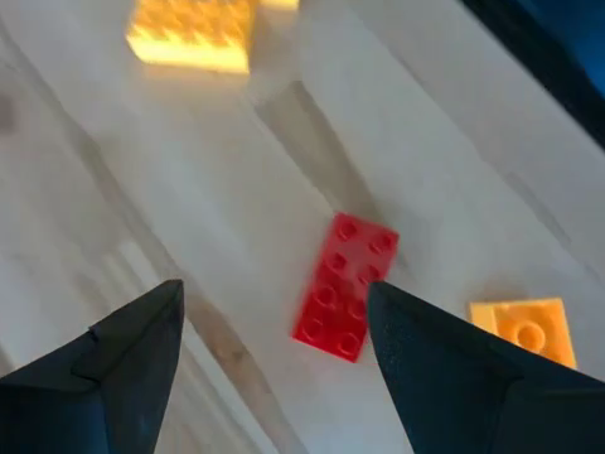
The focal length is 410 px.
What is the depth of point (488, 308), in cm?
19.0
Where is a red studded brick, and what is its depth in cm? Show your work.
Position in the image: (345, 286)
Edge pixels: (323, 349), (367, 222)
Size in pixels = sqrt((367 - 323)^2 + (349 - 222)^2) = 134 px
Actual size ≈ 6.3 cm
Depth = focal length * actual size / size in pixels = 410 * 6.3 / 134 = 19.3 cm
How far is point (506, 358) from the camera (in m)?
0.066
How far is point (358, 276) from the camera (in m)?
0.191
